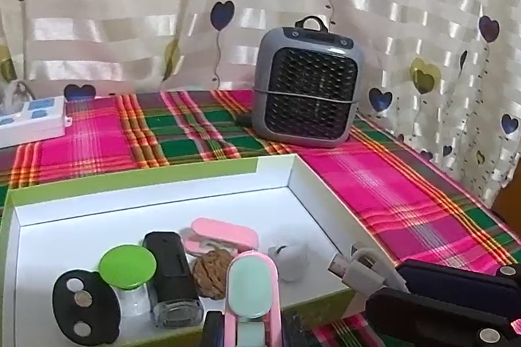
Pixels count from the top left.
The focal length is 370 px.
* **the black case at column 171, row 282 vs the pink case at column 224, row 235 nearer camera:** black case
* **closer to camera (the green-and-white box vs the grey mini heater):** green-and-white box
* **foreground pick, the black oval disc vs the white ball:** black oval disc
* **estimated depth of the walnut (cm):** 21.4
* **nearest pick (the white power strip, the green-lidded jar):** green-lidded jar
